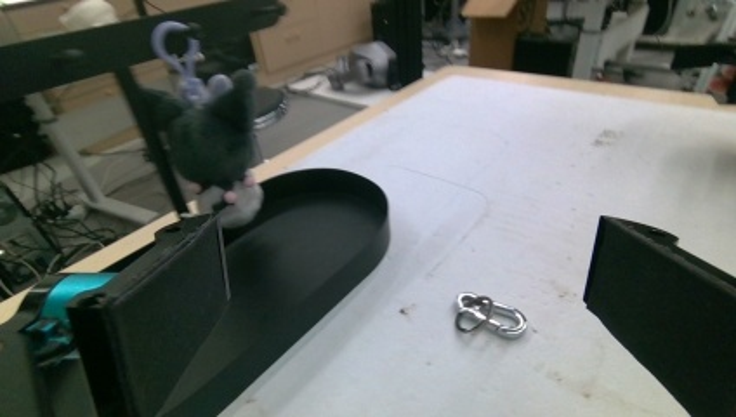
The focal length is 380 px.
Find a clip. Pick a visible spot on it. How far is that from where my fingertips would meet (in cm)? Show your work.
Where the fingertips would meet: pixel (400, 233), depth ≈ 11.4 cm
Clip: pixel (479, 308), depth ≈ 25.9 cm
Ahead = object depth − fingertip depth = 25.9 − 11.4 = 14.5 cm
Right of the fingertips ≈ 6.7 cm
Down from the fingertips ≈ 6.1 cm
Distance = √(ahead² + right² + down²) = √(14.5² + 6.7² + 6.1²) = 17.1 cm
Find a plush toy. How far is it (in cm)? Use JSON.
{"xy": [205, 125], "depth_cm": 26.6}
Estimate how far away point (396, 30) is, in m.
1.423
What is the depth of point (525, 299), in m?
0.269
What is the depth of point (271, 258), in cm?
33.2
